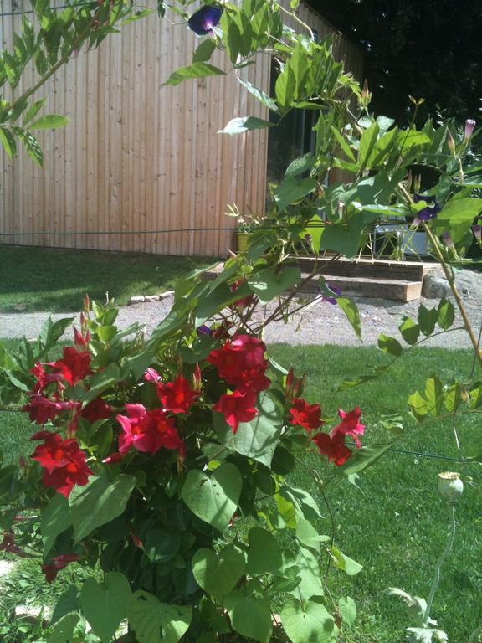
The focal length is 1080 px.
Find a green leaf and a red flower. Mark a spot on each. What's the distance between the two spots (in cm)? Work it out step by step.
Green leaf: at (253, 432), depth ≈ 139.7 cm
Red flower: at (147, 430), depth ≈ 140.1 cm
Gap across the image ≈ 13.8 cm
Depth gap = 140.1 − 139.7 = 0.4 cm
Total distance = √(gap across the image² + depth gap²) = √(13.8² + 0.4²) = 13.8 cm
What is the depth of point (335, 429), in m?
1.517
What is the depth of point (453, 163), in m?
1.364
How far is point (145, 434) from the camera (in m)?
1.399
